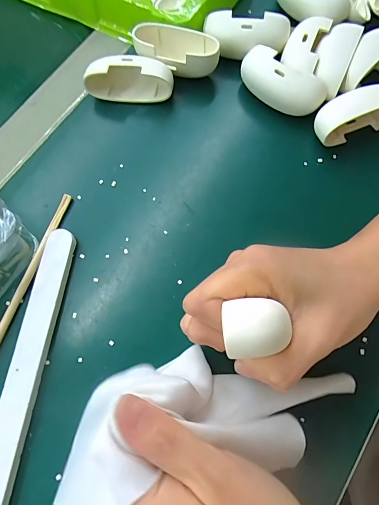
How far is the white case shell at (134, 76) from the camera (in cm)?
27.0
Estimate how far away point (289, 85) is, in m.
0.25
